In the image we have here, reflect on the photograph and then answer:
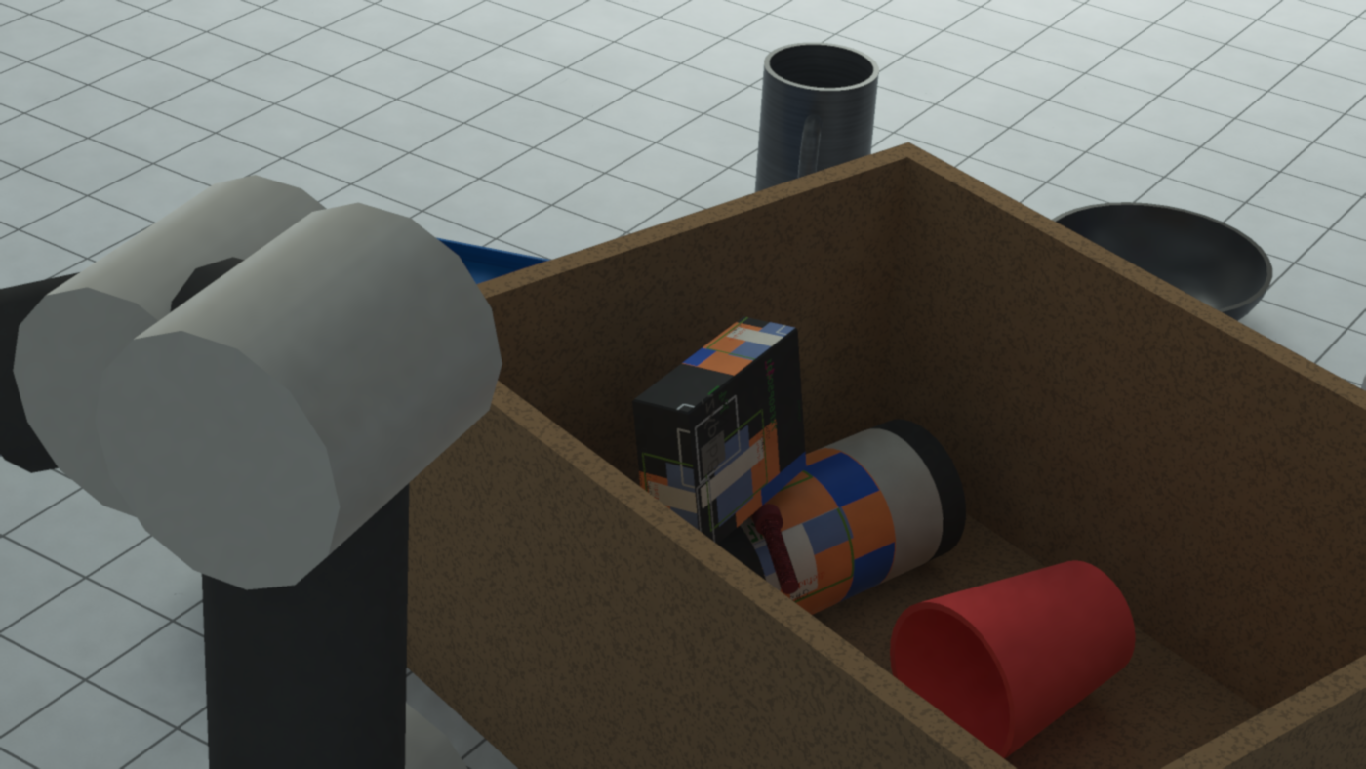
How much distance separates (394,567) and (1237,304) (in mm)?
732

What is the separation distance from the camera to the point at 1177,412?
1.124 metres

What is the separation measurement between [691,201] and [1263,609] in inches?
20.75

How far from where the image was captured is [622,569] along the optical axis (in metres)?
0.970

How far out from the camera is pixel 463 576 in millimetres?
1071

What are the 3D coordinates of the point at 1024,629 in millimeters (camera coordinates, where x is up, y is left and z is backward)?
(-102, -142, -1066)

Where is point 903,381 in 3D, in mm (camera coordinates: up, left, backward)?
(2, -109, -1267)

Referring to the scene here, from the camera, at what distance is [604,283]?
3.682ft

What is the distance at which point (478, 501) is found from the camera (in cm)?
104.2

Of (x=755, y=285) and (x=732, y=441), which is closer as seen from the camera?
(x=732, y=441)

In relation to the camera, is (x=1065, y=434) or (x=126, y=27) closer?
(x=1065, y=434)

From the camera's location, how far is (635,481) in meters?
1.194

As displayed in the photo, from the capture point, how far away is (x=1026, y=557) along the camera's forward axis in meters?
1.230

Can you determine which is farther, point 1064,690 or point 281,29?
point 281,29

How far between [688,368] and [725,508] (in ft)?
0.203

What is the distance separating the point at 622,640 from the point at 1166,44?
3.031 ft

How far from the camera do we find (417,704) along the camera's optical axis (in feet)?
3.667
